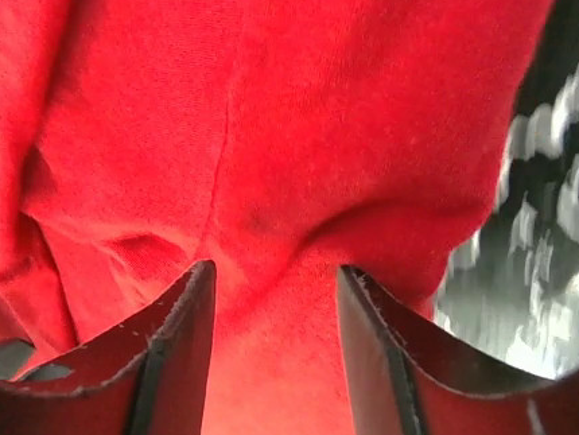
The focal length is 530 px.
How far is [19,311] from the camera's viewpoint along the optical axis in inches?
9.37

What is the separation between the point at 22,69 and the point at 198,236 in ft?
0.247

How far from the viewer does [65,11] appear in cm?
14.6

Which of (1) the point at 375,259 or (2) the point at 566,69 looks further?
(1) the point at 375,259

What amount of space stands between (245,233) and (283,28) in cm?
5.6

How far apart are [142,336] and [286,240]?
60 millimetres

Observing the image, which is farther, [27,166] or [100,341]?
[27,166]

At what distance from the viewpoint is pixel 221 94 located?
138 mm

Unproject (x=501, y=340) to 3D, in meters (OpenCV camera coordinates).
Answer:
(0.055, 0.032, 0.137)

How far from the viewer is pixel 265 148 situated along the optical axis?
133mm

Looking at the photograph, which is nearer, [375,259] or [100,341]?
[100,341]

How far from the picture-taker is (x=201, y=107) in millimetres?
143

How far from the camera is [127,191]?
0.167 meters

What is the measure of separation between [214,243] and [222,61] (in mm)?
53

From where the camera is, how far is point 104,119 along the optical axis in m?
0.164

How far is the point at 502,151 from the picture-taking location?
113 mm

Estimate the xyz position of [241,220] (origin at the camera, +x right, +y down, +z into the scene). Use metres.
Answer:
(-0.013, 0.001, 0.145)

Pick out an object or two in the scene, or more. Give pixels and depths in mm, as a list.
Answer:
- cloth [290, 49]: 121 mm
